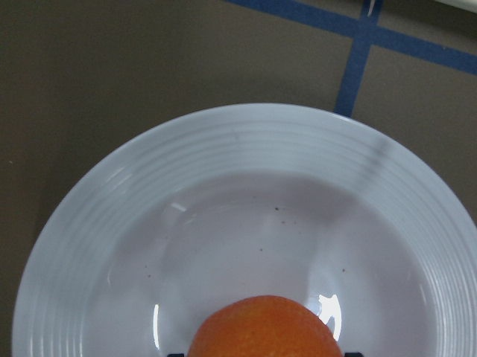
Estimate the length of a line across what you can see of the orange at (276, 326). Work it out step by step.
Real span ≈ 5.5 cm
Endpoints: (200, 326), (326, 326)
Apparent span = 326 - 200 = 126 px
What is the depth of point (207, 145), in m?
0.150
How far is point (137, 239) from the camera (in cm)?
16.0
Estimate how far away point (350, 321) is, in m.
0.178
